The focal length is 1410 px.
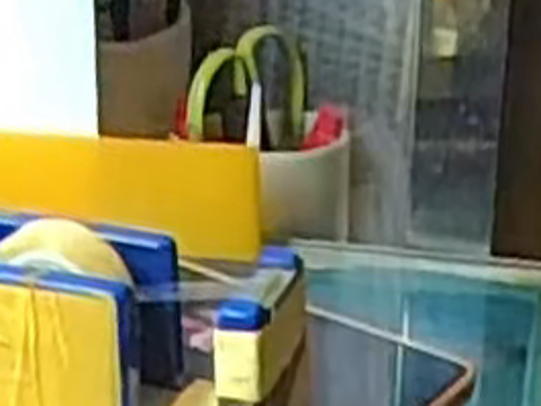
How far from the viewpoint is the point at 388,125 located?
0.674m

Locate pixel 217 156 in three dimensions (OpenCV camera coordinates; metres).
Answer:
(-0.022, -0.020, 0.592)

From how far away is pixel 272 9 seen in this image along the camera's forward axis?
72.4 centimetres

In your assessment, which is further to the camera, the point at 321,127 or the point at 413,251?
the point at 321,127

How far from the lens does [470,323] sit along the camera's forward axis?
0.614 m

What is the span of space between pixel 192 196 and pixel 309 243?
5.4cm

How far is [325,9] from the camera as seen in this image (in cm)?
68.7

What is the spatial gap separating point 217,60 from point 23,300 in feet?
0.858

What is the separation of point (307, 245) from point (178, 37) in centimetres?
12.5

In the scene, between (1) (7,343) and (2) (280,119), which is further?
(2) (280,119)

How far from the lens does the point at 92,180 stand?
62.3 centimetres

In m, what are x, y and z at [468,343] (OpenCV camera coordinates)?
(0.086, 0.061, 0.622)

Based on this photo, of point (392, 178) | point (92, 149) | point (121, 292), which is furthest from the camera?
point (392, 178)

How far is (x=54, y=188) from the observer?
63.3 cm

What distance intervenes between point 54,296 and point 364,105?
0.319 meters

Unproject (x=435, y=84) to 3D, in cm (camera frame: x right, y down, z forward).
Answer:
(9.8, -7.1, 85.2)

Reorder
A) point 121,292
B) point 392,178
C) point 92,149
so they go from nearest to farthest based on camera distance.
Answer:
point 121,292 → point 92,149 → point 392,178

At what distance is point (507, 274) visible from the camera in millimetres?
603

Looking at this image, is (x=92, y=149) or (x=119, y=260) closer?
(x=119, y=260)

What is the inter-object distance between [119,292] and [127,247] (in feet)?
0.108

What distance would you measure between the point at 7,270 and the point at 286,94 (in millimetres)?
295

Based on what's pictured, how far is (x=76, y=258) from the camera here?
419 millimetres

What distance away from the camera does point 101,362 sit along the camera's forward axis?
40.4cm
